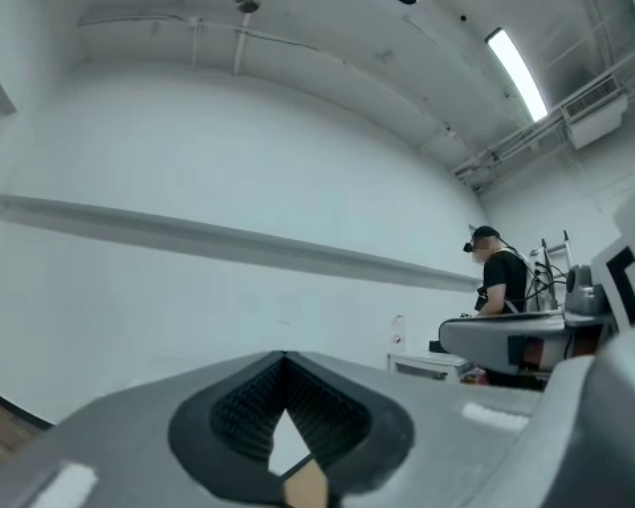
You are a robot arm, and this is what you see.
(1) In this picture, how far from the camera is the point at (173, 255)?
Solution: The point at (173, 255) sits about 91.9 centimetres away.
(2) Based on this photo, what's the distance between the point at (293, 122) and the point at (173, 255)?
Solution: I'd say 131.3 centimetres.
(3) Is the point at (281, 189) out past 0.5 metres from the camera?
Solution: Yes.
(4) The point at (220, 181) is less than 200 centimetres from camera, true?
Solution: Yes.
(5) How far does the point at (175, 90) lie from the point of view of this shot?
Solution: Roughly 99.7 centimetres.
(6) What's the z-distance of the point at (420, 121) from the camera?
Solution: Close to 187.4 centimetres.
